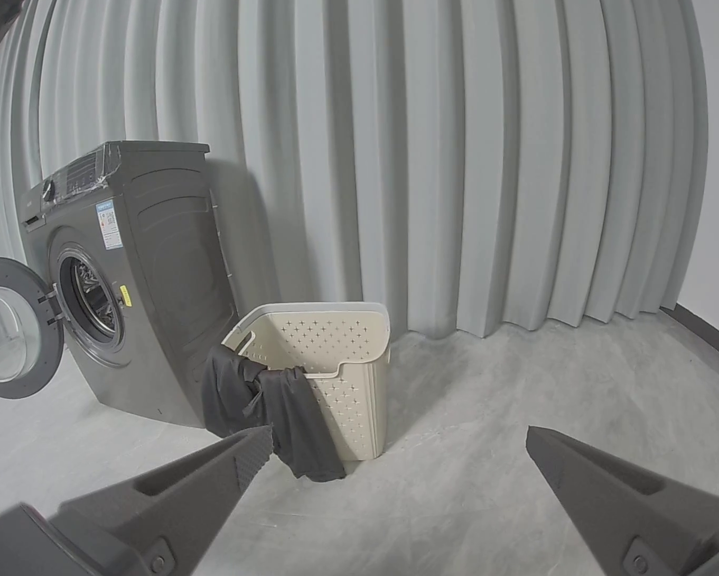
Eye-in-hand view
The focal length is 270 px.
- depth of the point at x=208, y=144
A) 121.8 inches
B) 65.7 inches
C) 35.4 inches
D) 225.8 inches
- C
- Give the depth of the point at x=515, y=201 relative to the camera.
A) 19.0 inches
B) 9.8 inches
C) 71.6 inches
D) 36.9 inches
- D
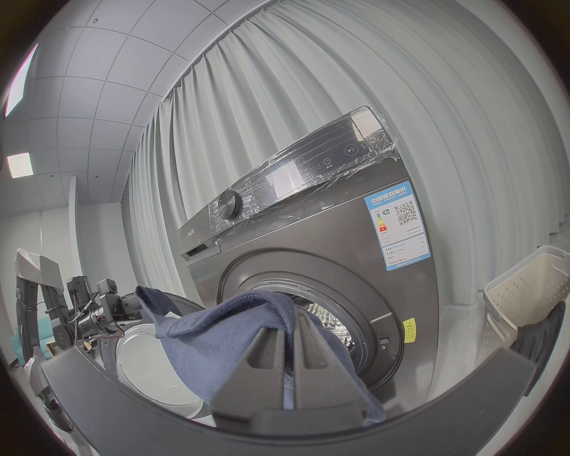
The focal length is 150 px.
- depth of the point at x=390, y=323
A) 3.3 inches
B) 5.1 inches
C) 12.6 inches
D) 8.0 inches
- D
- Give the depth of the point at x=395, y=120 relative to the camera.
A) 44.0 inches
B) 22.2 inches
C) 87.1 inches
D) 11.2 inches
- B
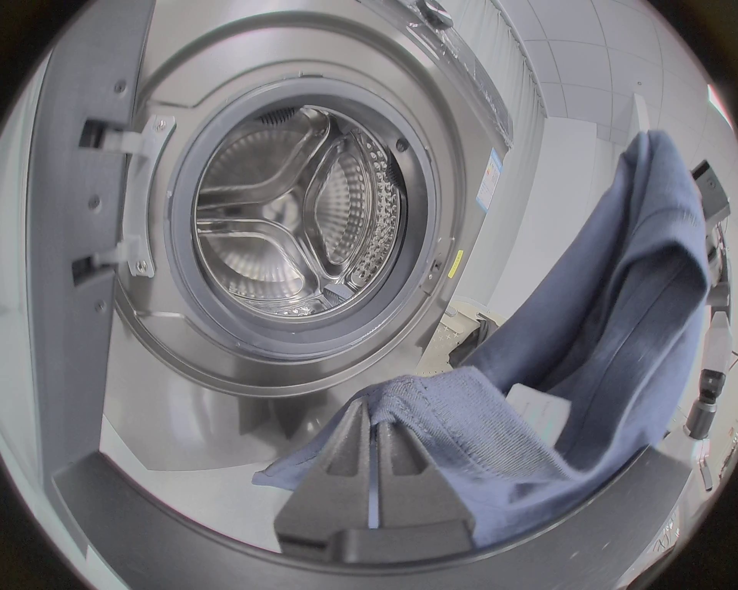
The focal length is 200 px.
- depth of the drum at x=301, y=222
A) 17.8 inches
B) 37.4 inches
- A
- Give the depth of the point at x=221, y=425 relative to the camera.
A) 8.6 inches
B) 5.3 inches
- A
